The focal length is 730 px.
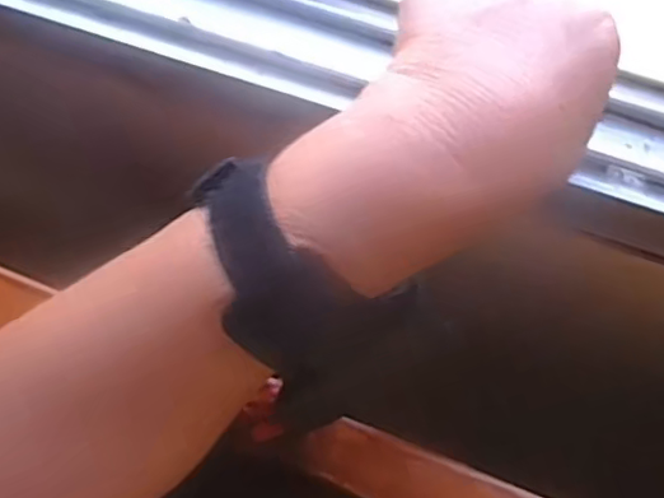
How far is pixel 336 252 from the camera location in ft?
0.71

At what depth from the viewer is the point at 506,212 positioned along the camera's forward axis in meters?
0.22

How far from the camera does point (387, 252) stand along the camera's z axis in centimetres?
21.9

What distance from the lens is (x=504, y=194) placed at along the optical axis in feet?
0.71

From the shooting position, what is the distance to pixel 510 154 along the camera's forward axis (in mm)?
217

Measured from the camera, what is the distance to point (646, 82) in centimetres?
34.1

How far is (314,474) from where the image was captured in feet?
1.06

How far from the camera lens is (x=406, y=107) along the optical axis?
0.710 feet
